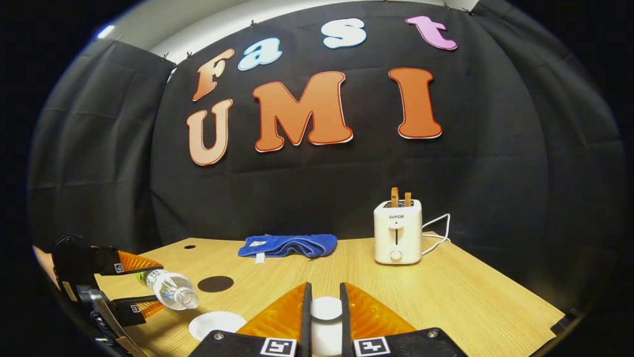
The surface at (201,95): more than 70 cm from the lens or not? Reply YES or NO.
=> YES
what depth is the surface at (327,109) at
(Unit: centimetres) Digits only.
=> 66.1
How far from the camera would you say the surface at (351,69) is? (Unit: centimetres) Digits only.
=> 62.9
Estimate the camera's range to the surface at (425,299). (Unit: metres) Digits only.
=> 0.259
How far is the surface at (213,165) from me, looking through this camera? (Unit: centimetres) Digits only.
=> 78.6
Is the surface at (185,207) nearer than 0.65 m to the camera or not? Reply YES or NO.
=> NO
